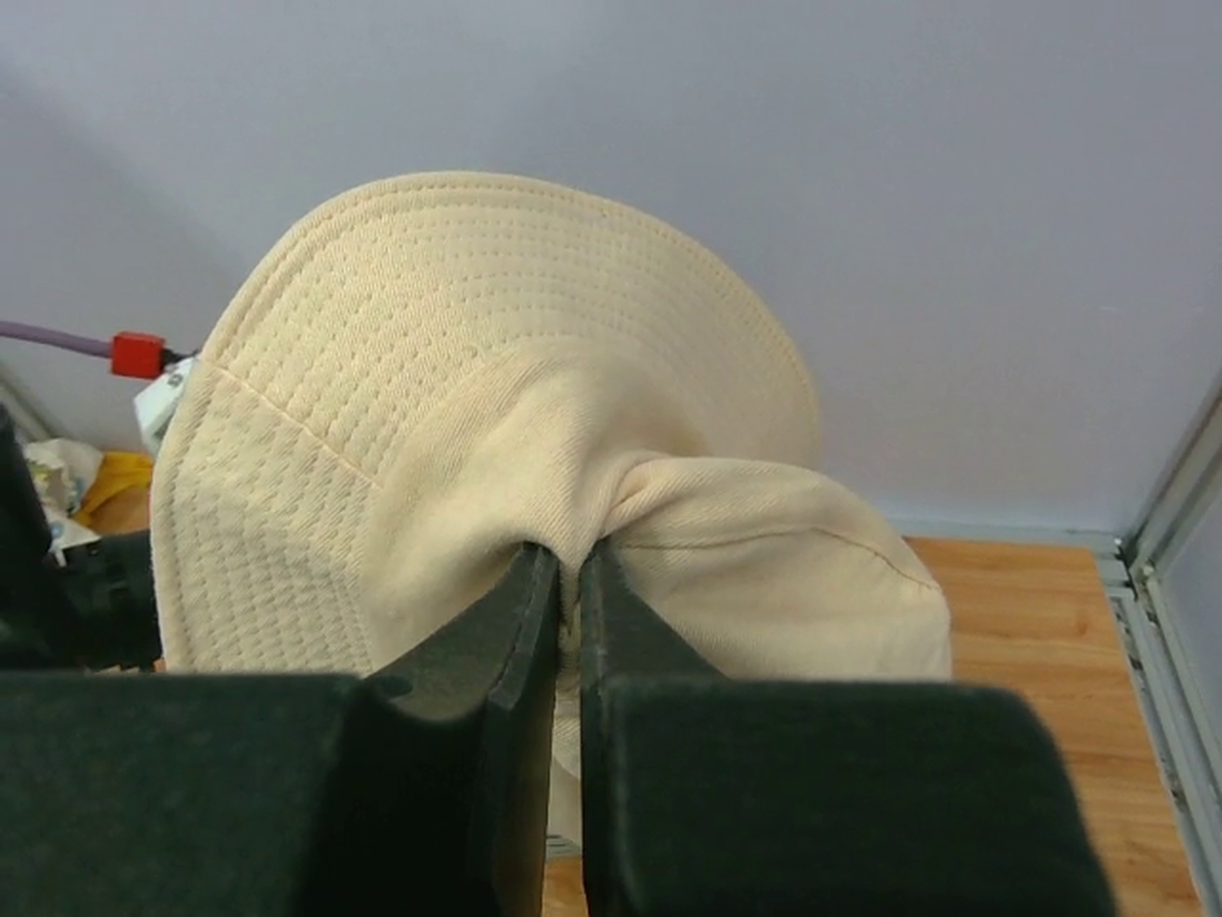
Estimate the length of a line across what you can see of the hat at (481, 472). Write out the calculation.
Real size ≈ 17.4 cm
Opposite edges: (200, 354), (948, 669)
Apparent size = √((948 − 200)² + (669 − 354)²) = 812 px
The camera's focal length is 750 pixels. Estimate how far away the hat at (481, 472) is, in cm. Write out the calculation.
Distance = focal length × real size / apparent size = 750 × 17.4 / 812 = 16.1 cm
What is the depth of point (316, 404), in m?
0.155
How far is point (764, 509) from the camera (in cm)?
14.5
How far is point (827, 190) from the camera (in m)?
0.511
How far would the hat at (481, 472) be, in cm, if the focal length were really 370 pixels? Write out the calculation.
Distance = focal length × real size / apparent size = 370 × 17.4 / 812 = 7.9 cm
